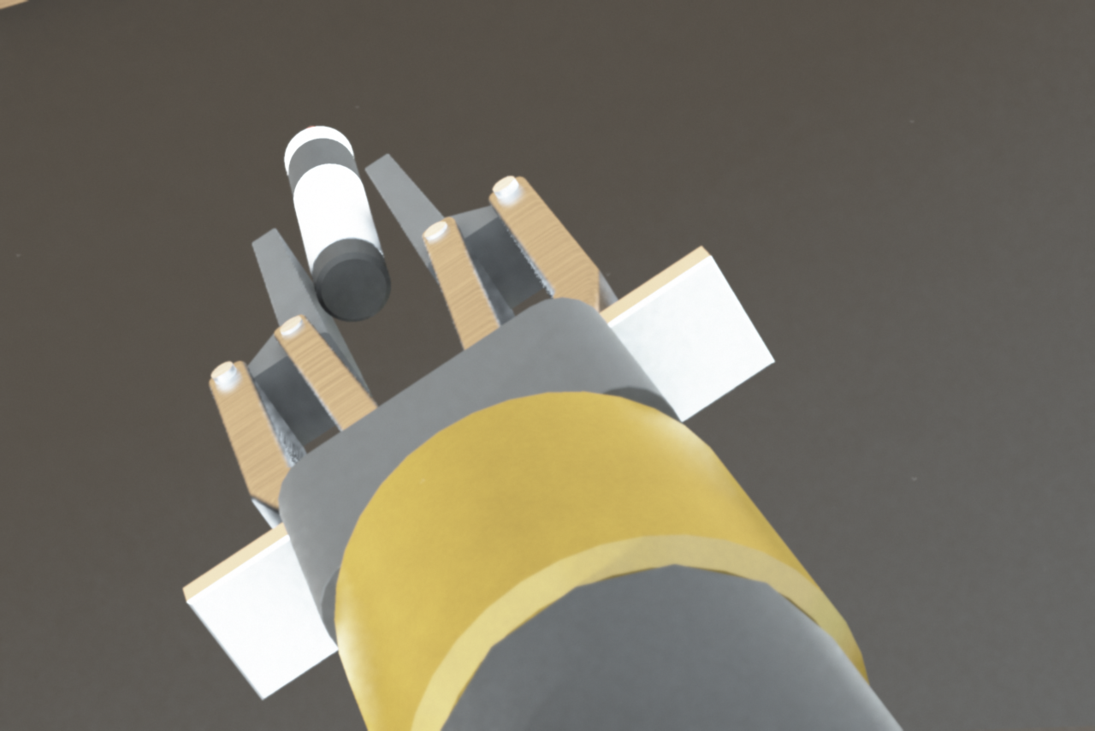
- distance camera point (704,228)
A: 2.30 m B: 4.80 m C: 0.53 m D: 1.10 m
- A: 2.30 m
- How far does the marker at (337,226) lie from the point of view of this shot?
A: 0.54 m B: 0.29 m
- A: 0.54 m
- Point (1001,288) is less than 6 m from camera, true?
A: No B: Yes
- B: Yes
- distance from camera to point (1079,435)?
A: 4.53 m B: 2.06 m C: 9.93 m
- B: 2.06 m
